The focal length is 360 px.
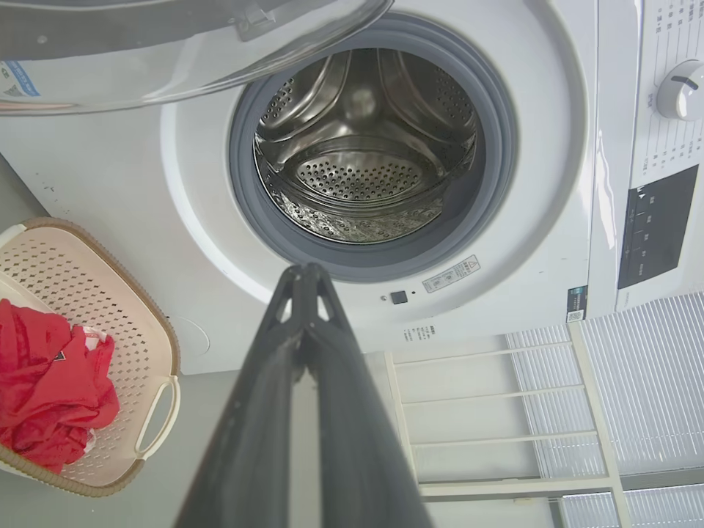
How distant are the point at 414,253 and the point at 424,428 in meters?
1.785

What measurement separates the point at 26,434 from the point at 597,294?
73.7 cm

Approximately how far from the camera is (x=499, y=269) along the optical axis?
20.81 inches

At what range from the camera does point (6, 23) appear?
192mm

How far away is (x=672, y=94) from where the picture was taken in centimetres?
38.3

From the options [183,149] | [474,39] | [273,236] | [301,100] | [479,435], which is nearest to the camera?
[474,39]

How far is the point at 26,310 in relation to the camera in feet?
1.367

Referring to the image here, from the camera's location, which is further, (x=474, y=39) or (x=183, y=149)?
(x=183, y=149)

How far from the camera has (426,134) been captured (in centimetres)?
77.9

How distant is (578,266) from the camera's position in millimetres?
513

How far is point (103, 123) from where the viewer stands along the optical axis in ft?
1.312

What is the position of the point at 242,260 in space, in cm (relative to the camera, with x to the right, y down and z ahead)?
(-16.8, -0.5, 53.6)

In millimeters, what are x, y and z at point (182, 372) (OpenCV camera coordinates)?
(-340, 218, 695)

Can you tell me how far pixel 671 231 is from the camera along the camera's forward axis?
501 mm

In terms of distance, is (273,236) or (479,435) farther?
(479,435)

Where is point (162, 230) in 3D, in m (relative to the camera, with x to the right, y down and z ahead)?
(-0.272, -0.047, 0.490)

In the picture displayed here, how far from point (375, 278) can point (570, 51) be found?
34.7 centimetres

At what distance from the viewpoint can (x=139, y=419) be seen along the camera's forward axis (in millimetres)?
470

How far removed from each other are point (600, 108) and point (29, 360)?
27.71 inches

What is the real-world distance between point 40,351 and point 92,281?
0.106m

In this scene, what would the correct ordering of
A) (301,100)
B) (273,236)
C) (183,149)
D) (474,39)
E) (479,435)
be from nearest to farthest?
1. (474,39)
2. (183,149)
3. (273,236)
4. (301,100)
5. (479,435)

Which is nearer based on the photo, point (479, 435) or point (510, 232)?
point (510, 232)

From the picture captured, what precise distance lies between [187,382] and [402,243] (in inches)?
21.67
